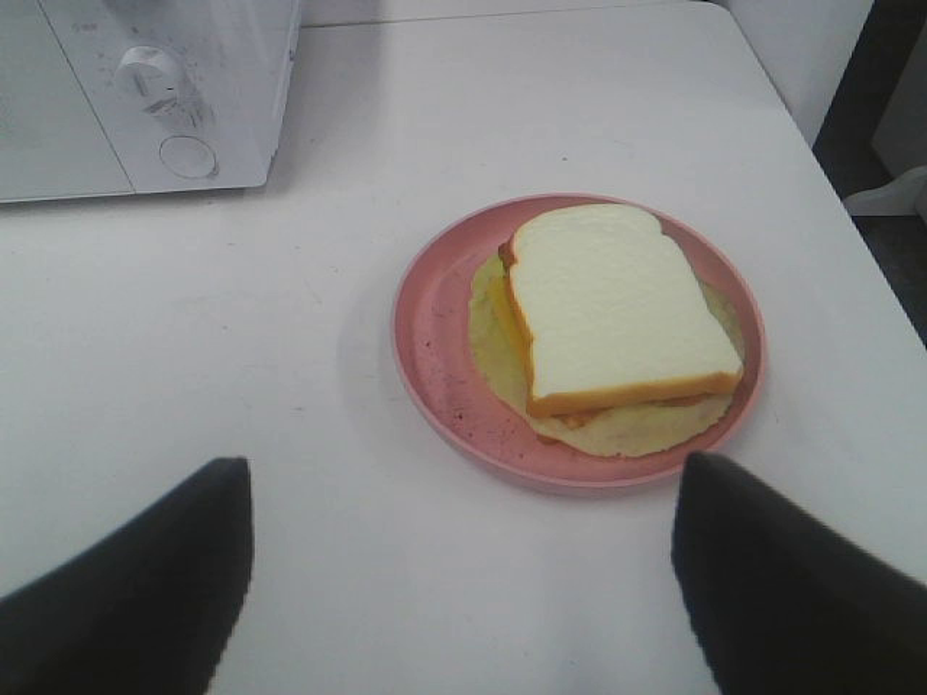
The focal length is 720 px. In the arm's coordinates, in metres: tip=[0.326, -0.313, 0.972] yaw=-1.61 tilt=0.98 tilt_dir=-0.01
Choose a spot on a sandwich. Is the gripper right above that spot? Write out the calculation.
Sandwich: at (616, 312)
Spot straight below the gripper: below the image
Error right in the image ≈ 0.079 m
Error up in the image ≈ 0.182 m
Image right, in the arm's axes = (cos(yaw), sin(yaw)) = (cos(-1.61), sin(-1.61)) = (-0.039, -0.999)
Image up, in the arm's axes = (-sin(yaw), cos(yaw)) = (0.999, -0.039)
Move = error right × image right + error up × image up = 0.079 × (-0.039, -0.999) + 0.182 × (0.999, -0.039) = (0.179, -0.086) m
Goal = tip + move = (0.326, -0.313) + (0.179, -0.086) = (0.505, -0.399) m
Distance to move = √(0.179² + (-0.086)²) = 0.199 m
Lined up (within 0.02 m)? 0.199 ≥ 0.02, so no
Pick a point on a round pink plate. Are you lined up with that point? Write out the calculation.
Round pink plate: at (435, 348)
Spot straight below the gripper: below the image
Error right in the image ≈ -0.022 m
Error up in the image ≈ 0.192 m
Image right, in the arm's axes = (cos(yaw), sin(yaw)) = (cos(-1.61), sin(-1.61)) = (-0.039, -0.999)
Image up, in the arm's axes = (-sin(yaw), cos(yaw)) = (0.999, -0.039)
Move = error right × image right + error up × image up = -0.022 × (-0.039, -0.999) + 0.192 × (0.999, -0.039) = (0.193, 0.014) m
Goal = tip + move = (0.326, -0.313) + (0.193, 0.014) = (0.519, -0.299) m
Distance to move = √(0.193² + 0.014²) = 0.194 m
Lined up (within 0.02 m)? 0.194 ≥ 0.02, so no
